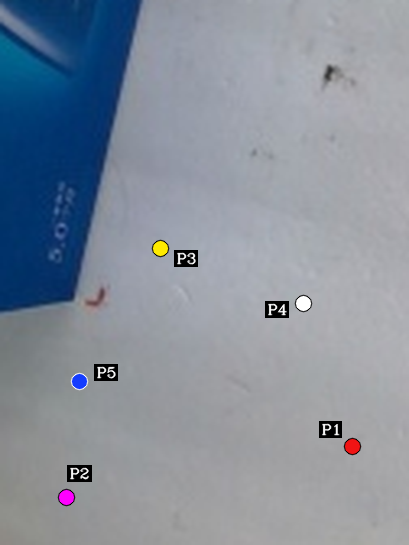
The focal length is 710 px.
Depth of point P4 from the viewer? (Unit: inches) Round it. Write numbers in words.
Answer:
Eleven inches
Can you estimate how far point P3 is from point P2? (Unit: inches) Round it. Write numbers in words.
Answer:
Five inches
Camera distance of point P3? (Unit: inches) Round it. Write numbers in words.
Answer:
Twelve inches
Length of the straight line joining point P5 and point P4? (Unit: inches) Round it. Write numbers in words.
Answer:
Four inches
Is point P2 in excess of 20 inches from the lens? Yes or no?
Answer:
No
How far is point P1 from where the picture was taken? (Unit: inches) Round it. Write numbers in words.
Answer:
Eleven inches
